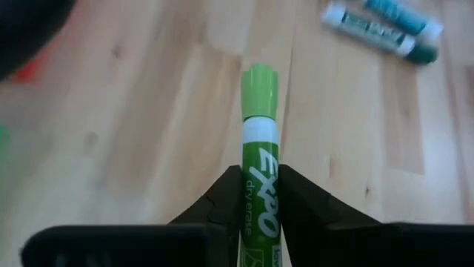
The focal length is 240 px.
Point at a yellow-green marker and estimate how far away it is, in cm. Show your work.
Location: (259, 194)
Endpoints: (242, 165), (278, 165)
Apparent size = 278 - 242 = 36 px
Physical size ~ 1.4 cm
Depth = focal length * physical size / apparent size = 240 * 1.4 / 36 = 9.3 cm
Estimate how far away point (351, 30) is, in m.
0.235
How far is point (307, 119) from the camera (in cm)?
20.4
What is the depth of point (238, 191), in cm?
7.9
